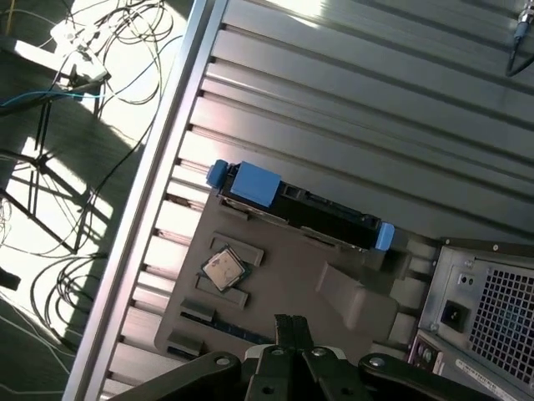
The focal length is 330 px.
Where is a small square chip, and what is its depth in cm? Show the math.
Position in the image: (224, 269)
Edge pixels: (213, 255), (235, 282)
Apparent size = √((235 − 213)² + (282 − 255)²) = 35 px
Physical size ≈ 3.6 cm
Distance from the camera = focal length × physical size / apparent size = 330 × 3.6 / 35 = 33.9 cm
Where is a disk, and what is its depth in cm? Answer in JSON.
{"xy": [325, 220], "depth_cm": 20.5}
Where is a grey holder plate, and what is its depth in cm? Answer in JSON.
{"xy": [279, 280], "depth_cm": 34.9}
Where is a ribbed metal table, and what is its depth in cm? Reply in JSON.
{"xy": [376, 109], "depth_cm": 36.8}
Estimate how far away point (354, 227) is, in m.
0.205
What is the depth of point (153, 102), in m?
1.208
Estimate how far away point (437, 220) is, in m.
0.364
